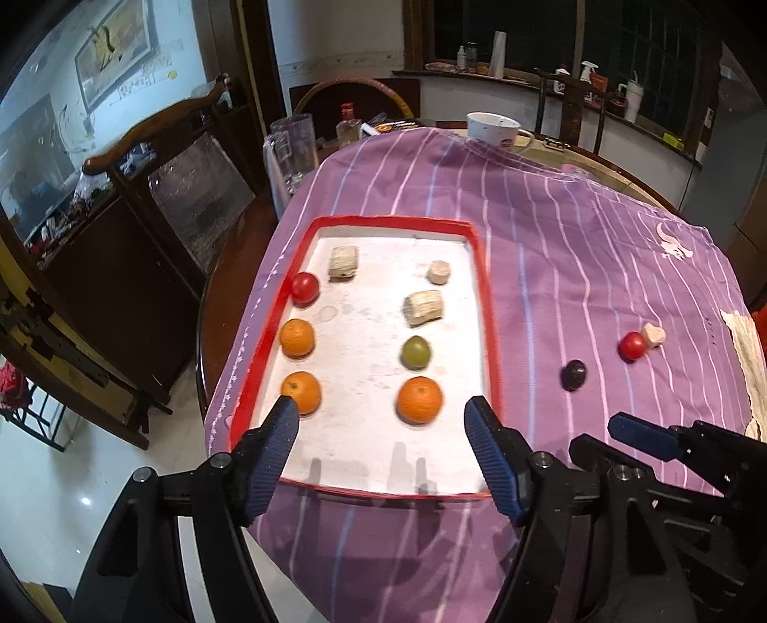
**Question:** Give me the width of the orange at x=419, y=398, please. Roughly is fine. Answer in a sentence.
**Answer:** My estimate is 34mm.

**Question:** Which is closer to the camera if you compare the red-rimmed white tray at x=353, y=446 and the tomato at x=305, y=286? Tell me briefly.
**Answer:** The red-rimmed white tray, it seems.

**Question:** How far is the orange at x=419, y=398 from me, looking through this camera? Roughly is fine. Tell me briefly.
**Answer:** Roughly 211mm from the viewpoint.

